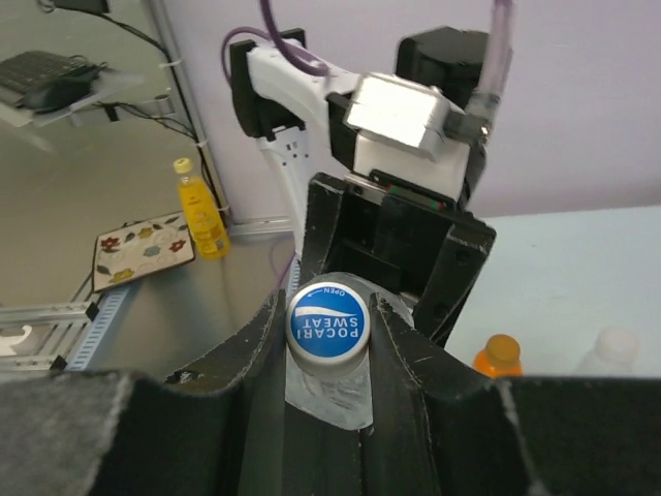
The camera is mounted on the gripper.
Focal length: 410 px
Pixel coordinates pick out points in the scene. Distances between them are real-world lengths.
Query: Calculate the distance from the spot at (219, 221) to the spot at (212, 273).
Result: ~0.109 metres
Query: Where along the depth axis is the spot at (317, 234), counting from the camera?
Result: ~0.241 metres
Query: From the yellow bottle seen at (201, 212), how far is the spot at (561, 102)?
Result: ~0.734 metres
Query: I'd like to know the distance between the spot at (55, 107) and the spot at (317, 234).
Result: ~0.566 metres
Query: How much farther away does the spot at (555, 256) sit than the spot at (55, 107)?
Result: ~0.183 metres
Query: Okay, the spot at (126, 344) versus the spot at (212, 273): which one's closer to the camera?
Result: the spot at (126, 344)
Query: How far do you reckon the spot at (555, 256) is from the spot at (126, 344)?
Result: ~0.815 metres
